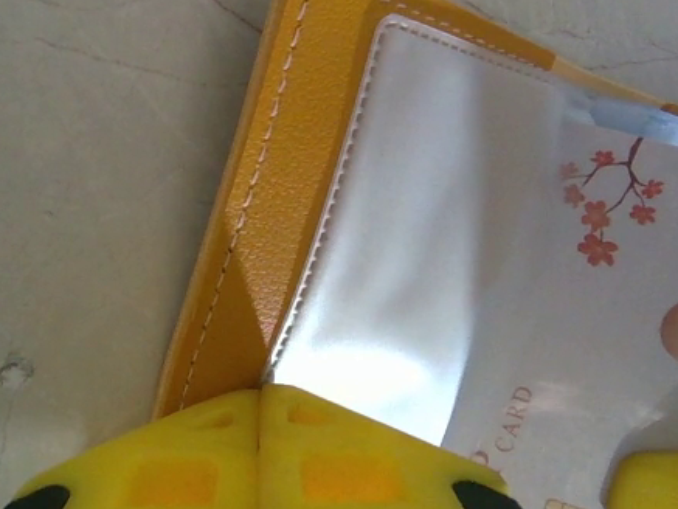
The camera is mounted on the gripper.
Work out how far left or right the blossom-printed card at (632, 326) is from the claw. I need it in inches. It's 2.8 in right.
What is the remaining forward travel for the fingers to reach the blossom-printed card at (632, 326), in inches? 0.9 in more.
